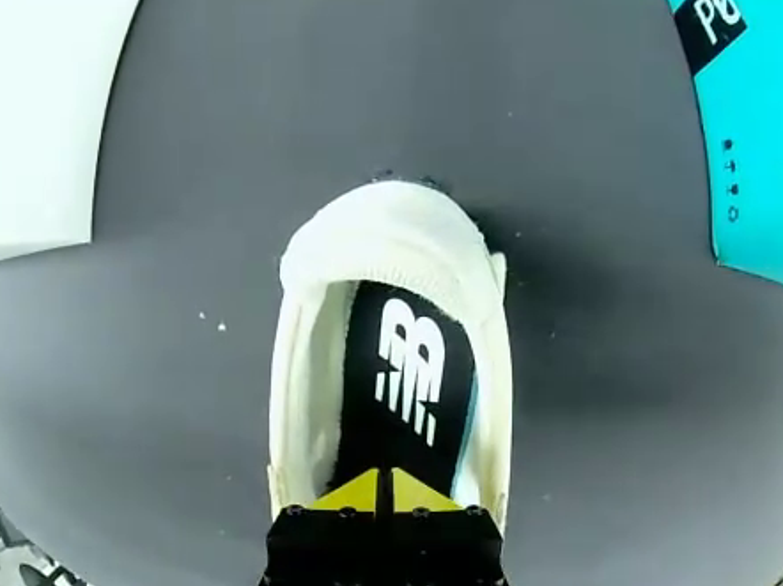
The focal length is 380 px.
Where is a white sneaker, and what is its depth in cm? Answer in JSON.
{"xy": [390, 372], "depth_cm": 15.5}
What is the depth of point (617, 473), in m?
0.19
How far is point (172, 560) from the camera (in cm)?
24.2
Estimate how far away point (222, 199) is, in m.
0.18
